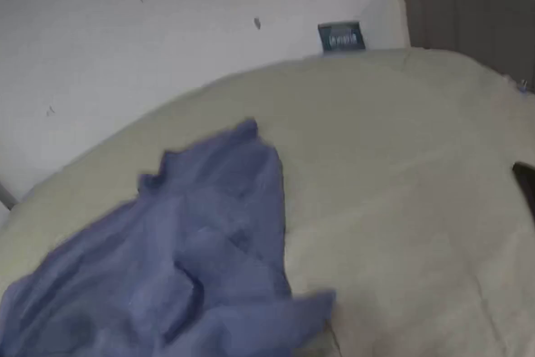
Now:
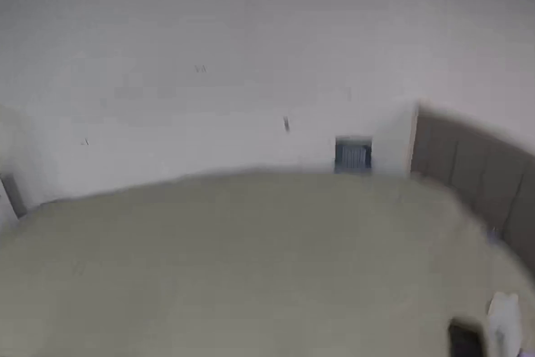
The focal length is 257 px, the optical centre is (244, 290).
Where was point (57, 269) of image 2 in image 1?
[39, 233]
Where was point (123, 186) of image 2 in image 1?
[104, 140]
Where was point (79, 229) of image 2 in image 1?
[61, 191]
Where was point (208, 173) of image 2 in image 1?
[187, 96]
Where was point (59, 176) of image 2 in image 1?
[38, 155]
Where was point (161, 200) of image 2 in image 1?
[139, 133]
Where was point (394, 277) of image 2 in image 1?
[426, 124]
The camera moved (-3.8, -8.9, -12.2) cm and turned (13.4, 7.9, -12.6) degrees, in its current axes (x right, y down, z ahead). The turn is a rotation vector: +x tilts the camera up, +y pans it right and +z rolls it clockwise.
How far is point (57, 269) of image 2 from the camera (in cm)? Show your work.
In image 1: (39, 233)
Lens distortion: too large to triangulate
Depth ≈ 58.9 cm
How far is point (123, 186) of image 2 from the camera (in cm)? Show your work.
In image 1: (104, 140)
Lens distortion: too large to triangulate
Depth ≈ 114.4 cm
